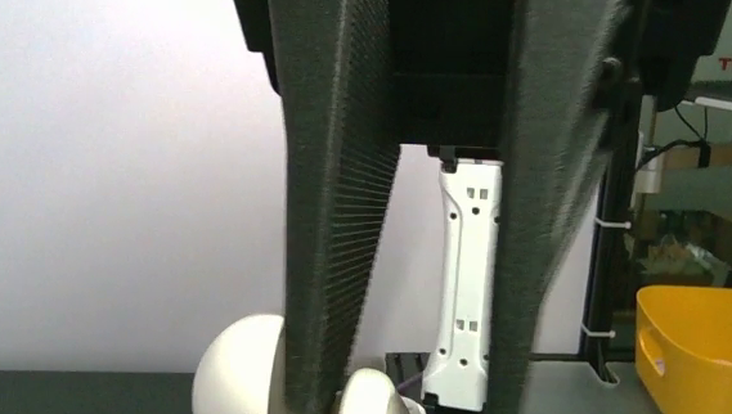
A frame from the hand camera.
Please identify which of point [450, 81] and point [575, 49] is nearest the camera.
point [575, 49]
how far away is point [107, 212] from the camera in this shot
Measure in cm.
74.3
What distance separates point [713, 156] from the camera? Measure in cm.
76.2
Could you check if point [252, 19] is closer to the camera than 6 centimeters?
No.
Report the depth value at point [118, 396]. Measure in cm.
70.4
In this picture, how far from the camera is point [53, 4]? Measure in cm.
67.6
